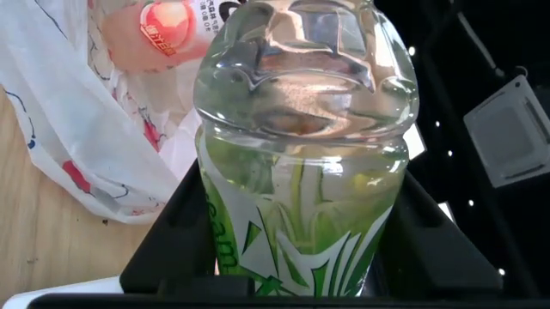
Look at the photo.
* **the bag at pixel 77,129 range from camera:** 157 mm
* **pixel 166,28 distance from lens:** 262 mm
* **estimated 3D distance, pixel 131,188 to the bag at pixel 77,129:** 57 mm
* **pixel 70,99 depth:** 151 mm
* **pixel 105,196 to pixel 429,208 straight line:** 185 mm
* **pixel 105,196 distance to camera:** 184 mm
